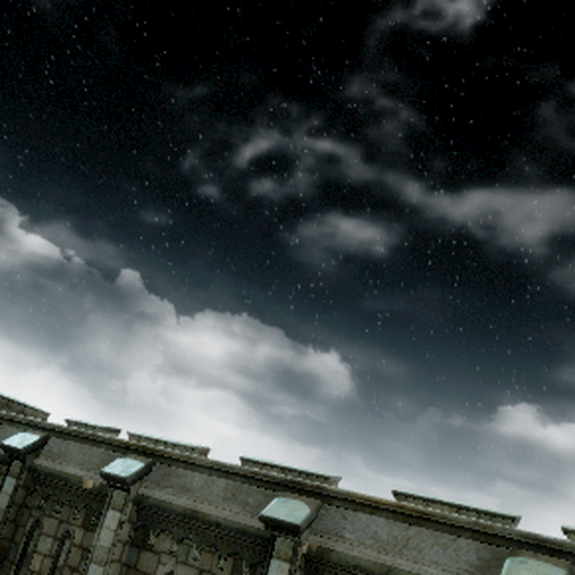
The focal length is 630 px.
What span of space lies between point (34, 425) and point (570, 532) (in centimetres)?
1125

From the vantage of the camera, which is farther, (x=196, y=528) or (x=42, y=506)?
(x=42, y=506)

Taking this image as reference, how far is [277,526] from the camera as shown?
33.9ft

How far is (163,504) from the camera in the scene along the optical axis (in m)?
11.9

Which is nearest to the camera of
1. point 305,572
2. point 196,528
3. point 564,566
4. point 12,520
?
point 564,566

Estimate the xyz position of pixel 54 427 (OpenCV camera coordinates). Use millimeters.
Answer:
(-5371, 3223, 13980)

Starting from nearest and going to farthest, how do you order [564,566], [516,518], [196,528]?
[564,566] → [196,528] → [516,518]

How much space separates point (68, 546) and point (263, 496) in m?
4.78

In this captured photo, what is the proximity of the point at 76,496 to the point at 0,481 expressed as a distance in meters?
2.25

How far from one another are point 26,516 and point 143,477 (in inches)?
134

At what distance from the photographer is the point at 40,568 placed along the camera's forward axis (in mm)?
12812

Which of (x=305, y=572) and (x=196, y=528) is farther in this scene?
(x=196, y=528)

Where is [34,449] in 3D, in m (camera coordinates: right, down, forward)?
(-5.75, 3.68, 13.78)

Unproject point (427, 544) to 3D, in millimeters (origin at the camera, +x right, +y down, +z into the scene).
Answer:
(2063, 3921, 9937)

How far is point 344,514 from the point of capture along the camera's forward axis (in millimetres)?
10639

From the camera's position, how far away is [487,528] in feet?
31.4

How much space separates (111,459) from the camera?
13.1m

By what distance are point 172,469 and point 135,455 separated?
3.12 feet

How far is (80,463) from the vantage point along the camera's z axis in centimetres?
1343

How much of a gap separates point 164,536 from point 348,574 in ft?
12.3

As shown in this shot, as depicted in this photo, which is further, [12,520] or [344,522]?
[12,520]

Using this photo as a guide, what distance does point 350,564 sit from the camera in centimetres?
1006

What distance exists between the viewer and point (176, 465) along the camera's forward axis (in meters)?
12.3
